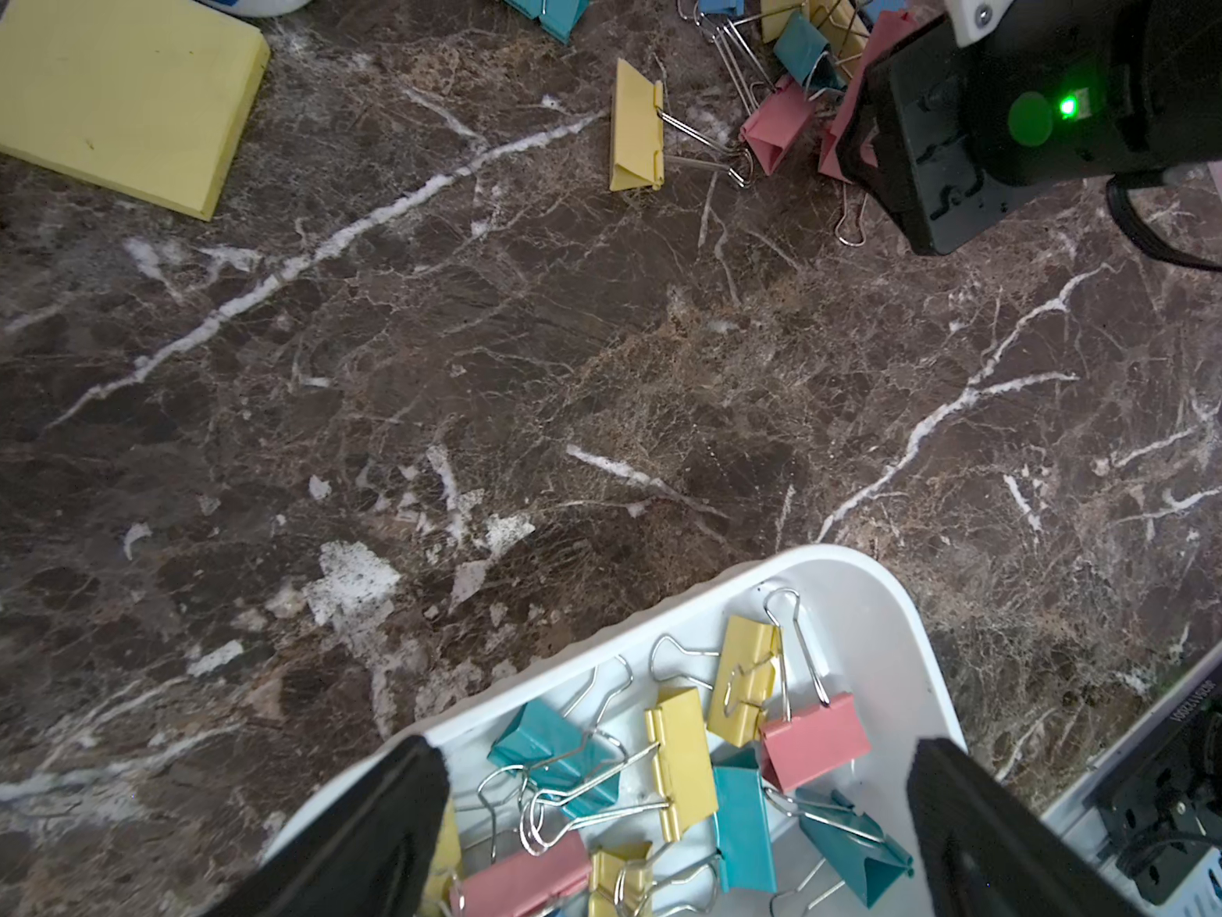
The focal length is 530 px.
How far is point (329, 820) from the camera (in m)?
0.071
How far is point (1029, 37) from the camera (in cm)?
15.8
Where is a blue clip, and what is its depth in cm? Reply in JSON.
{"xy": [742, 834], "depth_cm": 23.6}
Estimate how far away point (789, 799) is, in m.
0.238
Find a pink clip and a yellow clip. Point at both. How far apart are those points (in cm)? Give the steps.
Pink clip: pixel (774, 128), depth ≈ 27.6 cm
Yellow clip: pixel (675, 720), depth ≈ 22.6 cm
Gap across the image ≈ 27.4 cm
Depth gap = 27.6 - 22.6 = 5.0 cm
Distance = sqrt(gap across the image^2 + depth gap^2) = sqrt(27.4^2 + 5.0^2) = 27.9 cm
